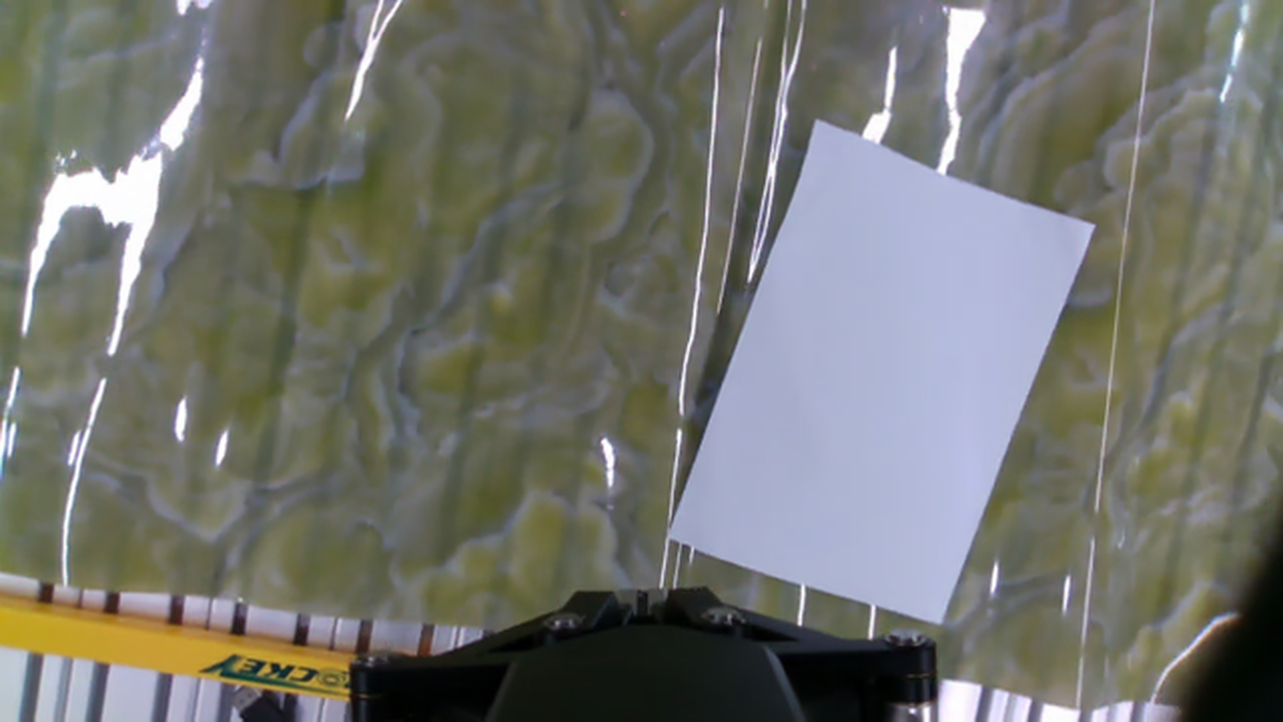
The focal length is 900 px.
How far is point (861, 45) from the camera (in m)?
0.605
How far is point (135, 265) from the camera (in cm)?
56.5
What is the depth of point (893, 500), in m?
0.638
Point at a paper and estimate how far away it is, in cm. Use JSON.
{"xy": [919, 273], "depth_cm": 62.7}
